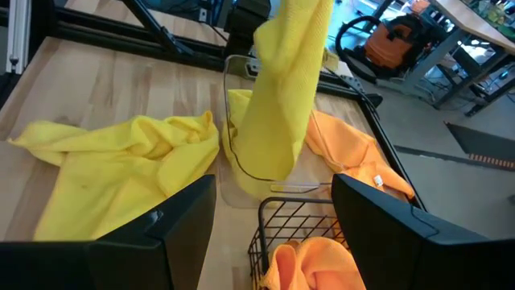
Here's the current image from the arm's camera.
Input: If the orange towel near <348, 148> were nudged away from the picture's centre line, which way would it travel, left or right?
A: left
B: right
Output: B
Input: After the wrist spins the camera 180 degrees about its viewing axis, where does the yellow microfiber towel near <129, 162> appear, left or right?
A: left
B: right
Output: B
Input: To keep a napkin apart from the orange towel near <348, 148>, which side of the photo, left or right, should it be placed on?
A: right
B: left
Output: B
